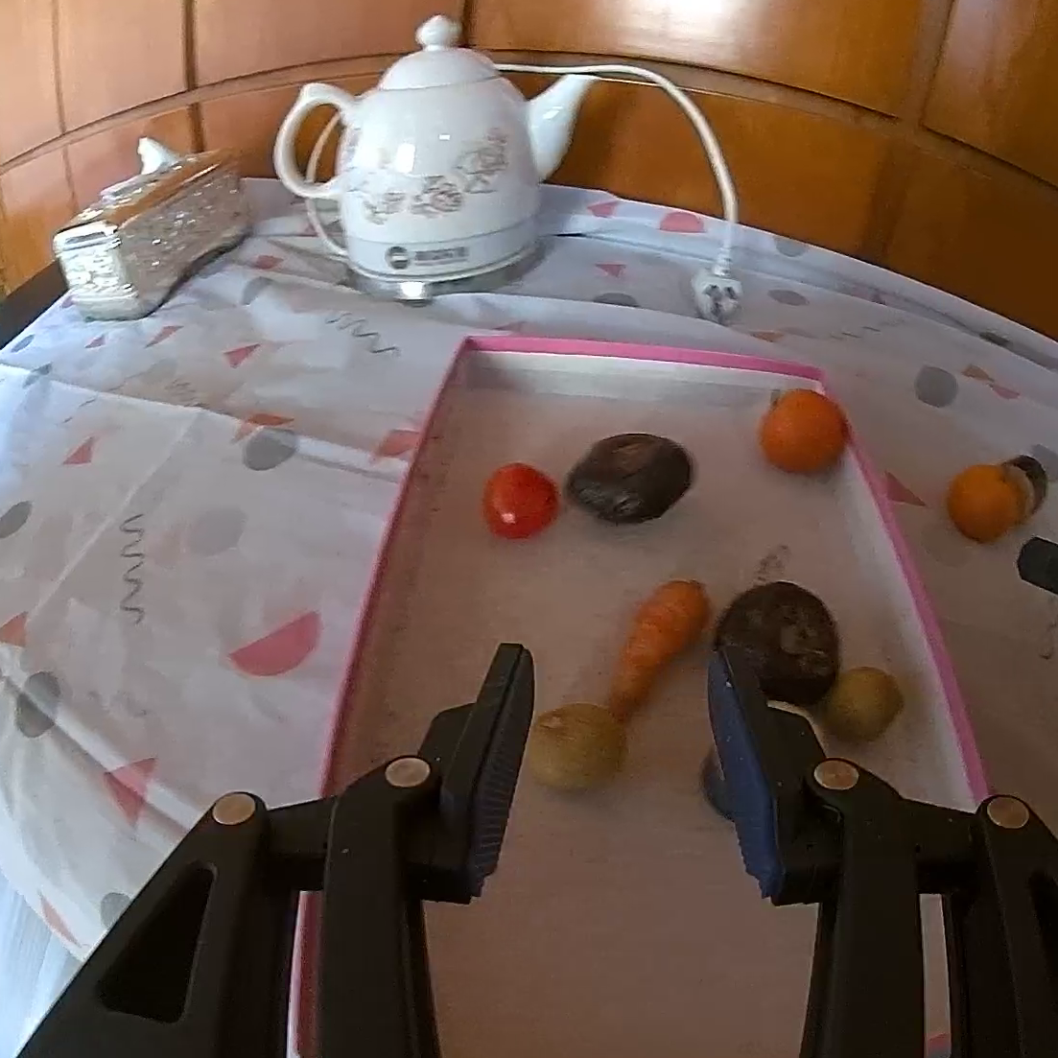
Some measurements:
For someone standing behind the camera and facing the same way, is the dark brown fruit at (779, 625) to their right or left of the white electric kettle? right
Filling the blank in 'the white electric kettle is to the ___ of the dark brown fruit at (779, 625)', which word makes it false, right or left? right
